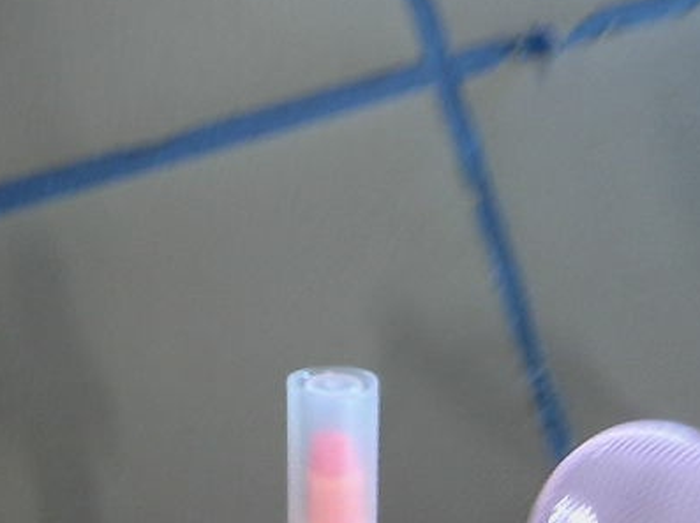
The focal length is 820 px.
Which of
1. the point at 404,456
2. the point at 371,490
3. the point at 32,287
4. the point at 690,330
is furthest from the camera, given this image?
the point at 690,330

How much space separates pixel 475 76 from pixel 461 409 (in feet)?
0.37

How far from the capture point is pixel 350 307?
271mm

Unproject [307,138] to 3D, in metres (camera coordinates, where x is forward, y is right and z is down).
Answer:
(0.271, -0.014, -0.041)

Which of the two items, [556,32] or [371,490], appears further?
[556,32]

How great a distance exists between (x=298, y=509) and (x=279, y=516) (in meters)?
0.10

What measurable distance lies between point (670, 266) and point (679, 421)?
0.05 metres

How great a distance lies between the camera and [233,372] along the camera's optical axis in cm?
26.2

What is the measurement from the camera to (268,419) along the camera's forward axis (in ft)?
0.86

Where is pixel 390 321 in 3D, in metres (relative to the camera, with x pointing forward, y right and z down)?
(0.273, 0.013, 0.019)

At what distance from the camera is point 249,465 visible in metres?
0.26

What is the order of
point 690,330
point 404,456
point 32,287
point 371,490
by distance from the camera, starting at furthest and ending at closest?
point 690,330 → point 404,456 → point 32,287 → point 371,490

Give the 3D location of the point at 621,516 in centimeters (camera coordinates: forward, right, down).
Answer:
(24.2, 7.5, 7.1)

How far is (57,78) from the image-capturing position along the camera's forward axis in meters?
0.26

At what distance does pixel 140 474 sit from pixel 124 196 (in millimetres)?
87

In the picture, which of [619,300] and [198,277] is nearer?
[198,277]

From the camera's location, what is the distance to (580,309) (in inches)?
11.27

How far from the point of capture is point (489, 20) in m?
0.29

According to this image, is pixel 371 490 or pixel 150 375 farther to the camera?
pixel 150 375

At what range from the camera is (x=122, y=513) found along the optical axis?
253 millimetres

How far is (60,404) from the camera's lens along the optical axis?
0.25m

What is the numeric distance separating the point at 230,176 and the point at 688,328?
164 mm

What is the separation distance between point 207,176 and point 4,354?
0.08 m
